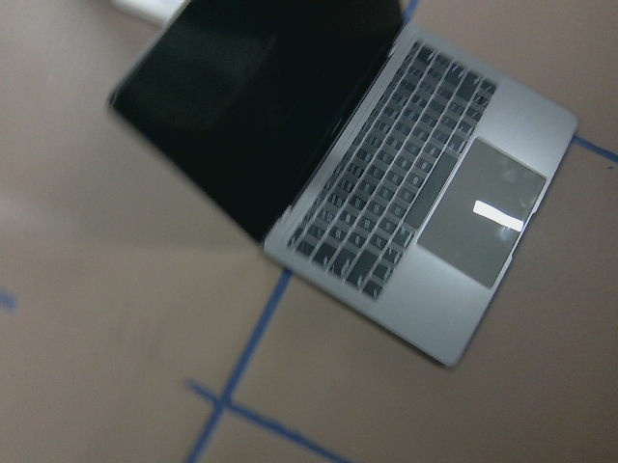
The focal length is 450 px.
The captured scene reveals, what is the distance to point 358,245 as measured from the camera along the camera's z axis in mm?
435

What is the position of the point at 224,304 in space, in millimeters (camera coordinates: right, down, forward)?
(-79, 65, 416)

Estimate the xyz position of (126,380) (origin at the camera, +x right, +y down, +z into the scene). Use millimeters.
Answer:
(-161, 129, 396)

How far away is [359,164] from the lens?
453mm

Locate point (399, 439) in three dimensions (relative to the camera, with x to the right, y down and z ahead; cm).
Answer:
(8.0, 18.4, 40.2)

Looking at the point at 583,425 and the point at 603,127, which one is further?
the point at 603,127

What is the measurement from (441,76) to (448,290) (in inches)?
9.01

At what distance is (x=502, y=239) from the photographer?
44.7cm

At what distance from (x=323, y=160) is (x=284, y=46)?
0.129 m

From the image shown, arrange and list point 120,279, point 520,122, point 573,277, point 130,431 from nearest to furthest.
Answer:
point 130,431, point 120,279, point 573,277, point 520,122

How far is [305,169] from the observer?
17.50 inches

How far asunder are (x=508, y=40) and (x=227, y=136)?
0.359 metres

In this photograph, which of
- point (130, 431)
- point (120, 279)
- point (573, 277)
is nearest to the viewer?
point (130, 431)

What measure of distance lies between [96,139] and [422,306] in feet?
1.169

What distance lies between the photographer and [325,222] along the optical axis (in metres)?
0.438

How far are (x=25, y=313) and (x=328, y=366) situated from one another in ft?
0.908

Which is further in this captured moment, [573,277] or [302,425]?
[573,277]

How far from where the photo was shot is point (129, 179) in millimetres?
435

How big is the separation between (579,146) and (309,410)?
1.281 feet

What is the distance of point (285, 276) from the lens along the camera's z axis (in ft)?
1.398

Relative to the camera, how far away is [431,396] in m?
0.411

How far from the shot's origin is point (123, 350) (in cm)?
40.1
